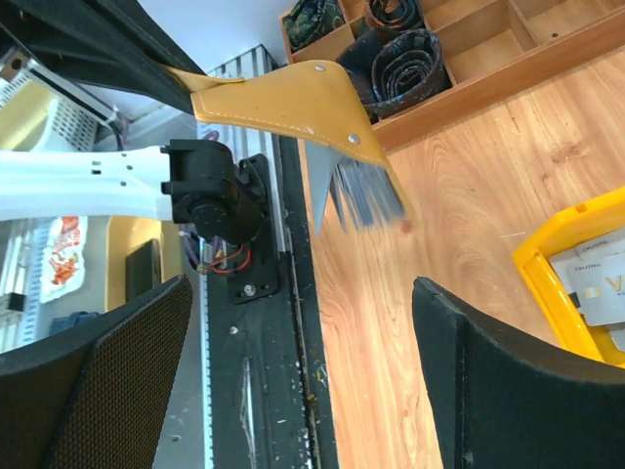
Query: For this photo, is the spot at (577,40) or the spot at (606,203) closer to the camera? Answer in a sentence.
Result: Between the spot at (606,203) and the spot at (577,40), the nearer to the camera turns out to be the spot at (606,203).
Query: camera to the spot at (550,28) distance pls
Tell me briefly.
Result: The depth at the spot at (550,28) is 0.447 m.
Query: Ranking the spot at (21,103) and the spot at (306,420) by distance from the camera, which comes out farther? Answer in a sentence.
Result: In this photo, of the spot at (21,103) and the spot at (306,420), the more distant one is the spot at (21,103).
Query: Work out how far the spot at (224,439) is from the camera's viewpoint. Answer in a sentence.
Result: Seen from the camera, the spot at (224,439) lies at a depth of 0.458 m.
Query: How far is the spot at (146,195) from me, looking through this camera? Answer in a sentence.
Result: In camera coordinates, the spot at (146,195) has a depth of 0.407 m.
